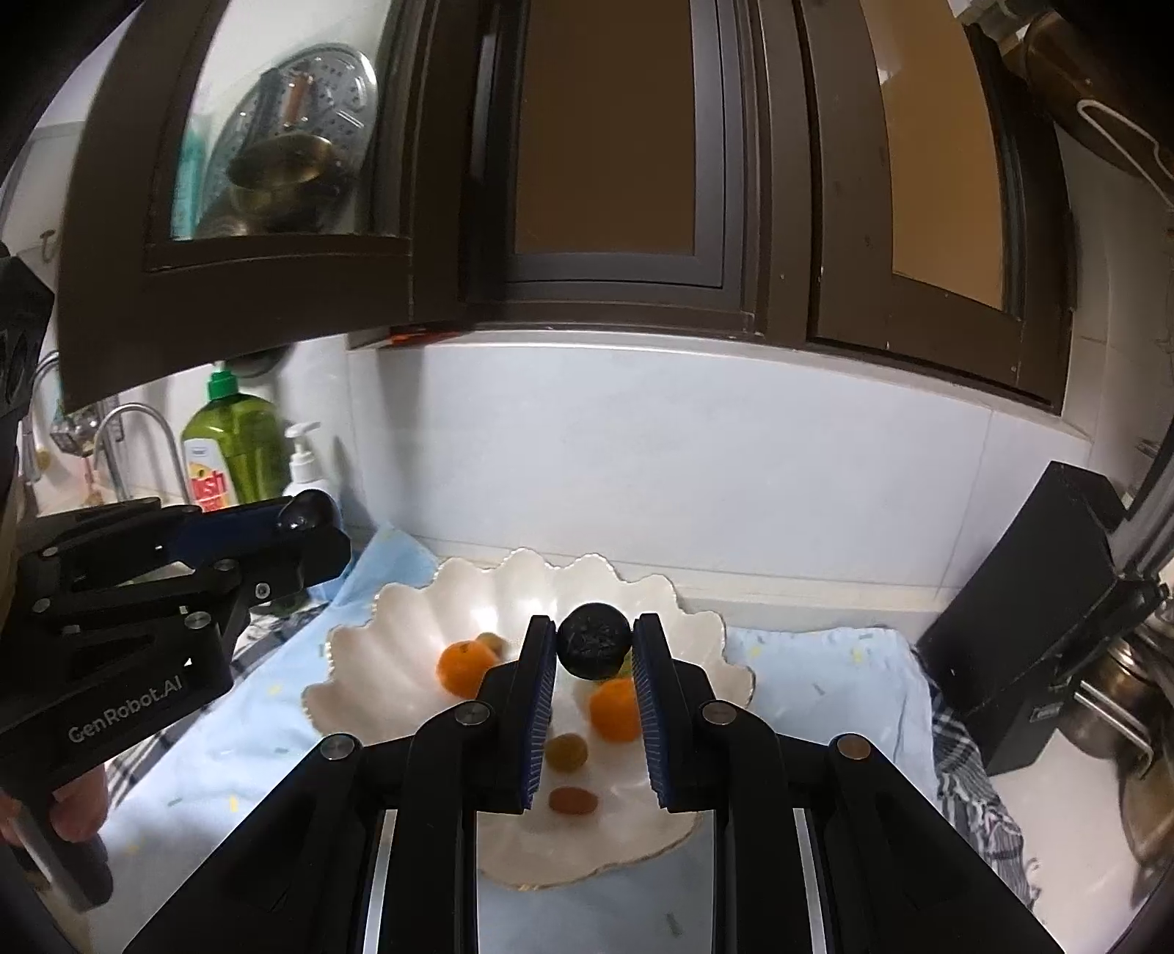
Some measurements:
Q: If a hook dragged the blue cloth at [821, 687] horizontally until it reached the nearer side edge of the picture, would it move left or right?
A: Right.
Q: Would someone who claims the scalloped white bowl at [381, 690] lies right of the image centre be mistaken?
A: Yes.
